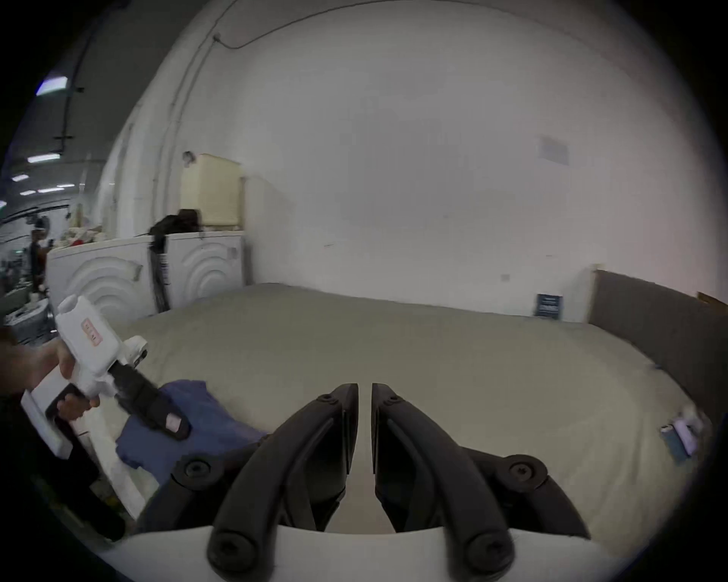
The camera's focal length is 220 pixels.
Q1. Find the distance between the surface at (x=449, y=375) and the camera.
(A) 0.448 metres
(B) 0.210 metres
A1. A

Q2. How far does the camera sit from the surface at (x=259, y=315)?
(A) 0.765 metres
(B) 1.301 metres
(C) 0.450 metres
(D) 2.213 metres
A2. A

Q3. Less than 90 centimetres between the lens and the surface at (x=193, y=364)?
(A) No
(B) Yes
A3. B

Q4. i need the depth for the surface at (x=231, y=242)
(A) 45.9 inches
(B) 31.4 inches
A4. A

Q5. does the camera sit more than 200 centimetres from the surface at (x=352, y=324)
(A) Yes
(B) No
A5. B

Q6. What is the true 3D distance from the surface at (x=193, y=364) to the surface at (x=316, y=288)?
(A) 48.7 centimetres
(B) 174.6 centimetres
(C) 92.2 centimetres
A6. C

